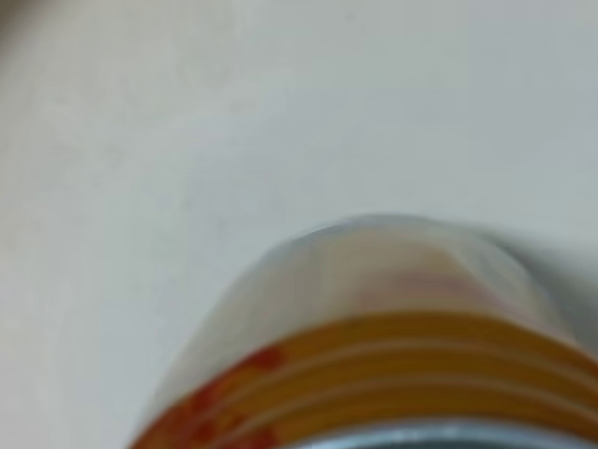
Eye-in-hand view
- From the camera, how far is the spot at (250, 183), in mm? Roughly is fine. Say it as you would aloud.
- One hundred eighty-five millimetres.
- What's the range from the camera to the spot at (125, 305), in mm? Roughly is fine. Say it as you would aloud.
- One hundred eighty-seven millimetres.
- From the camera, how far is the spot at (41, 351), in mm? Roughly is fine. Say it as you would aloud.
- One hundred eighty-eight millimetres.
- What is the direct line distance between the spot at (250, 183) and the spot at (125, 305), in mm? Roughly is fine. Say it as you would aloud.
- Thirty-two millimetres.
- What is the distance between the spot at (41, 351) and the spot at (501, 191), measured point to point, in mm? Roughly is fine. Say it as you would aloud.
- Ninety millimetres.
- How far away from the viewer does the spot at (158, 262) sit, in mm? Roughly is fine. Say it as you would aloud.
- One hundred eighty-six millimetres.
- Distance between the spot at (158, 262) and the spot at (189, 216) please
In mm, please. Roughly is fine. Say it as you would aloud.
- Ten millimetres.
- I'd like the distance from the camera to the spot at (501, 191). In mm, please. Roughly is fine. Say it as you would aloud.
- One hundred eighty-three millimetres.
